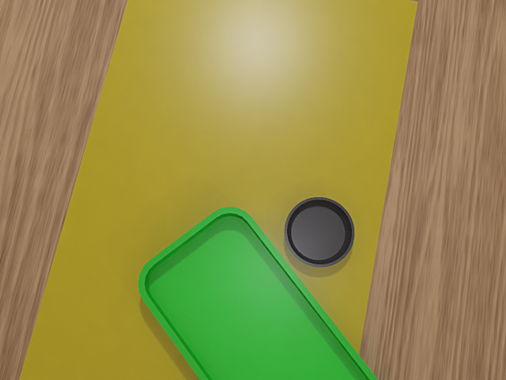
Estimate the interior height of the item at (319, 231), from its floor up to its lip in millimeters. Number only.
12
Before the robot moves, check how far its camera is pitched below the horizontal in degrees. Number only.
79
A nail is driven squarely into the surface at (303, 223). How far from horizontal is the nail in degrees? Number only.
90
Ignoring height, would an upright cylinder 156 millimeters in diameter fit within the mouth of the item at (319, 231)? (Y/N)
N
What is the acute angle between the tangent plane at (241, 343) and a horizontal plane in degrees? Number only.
0
